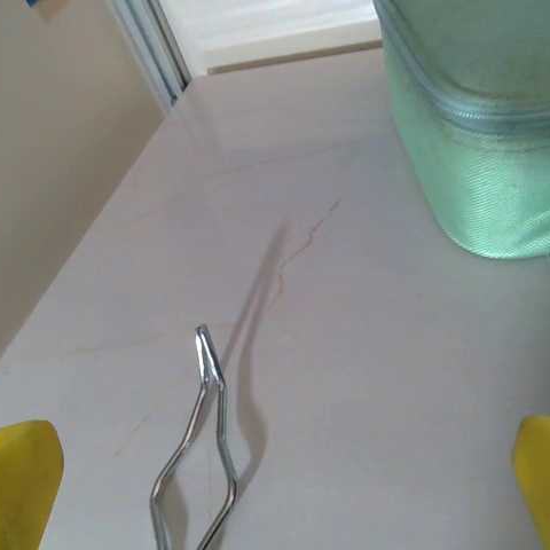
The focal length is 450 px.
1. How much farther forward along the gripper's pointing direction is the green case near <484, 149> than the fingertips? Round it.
approx. 13 cm
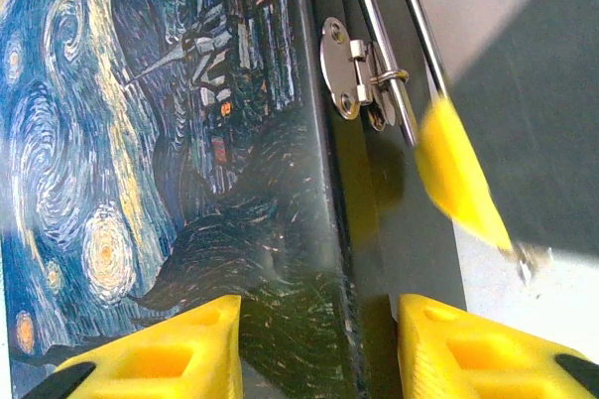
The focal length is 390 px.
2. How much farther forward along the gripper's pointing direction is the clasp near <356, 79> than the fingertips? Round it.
approx. 2 cm
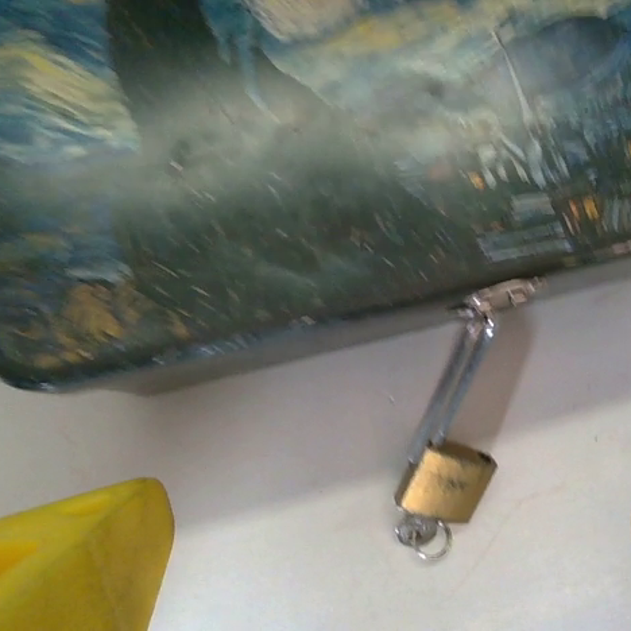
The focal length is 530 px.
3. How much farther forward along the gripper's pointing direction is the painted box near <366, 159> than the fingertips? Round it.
approx. 7 cm
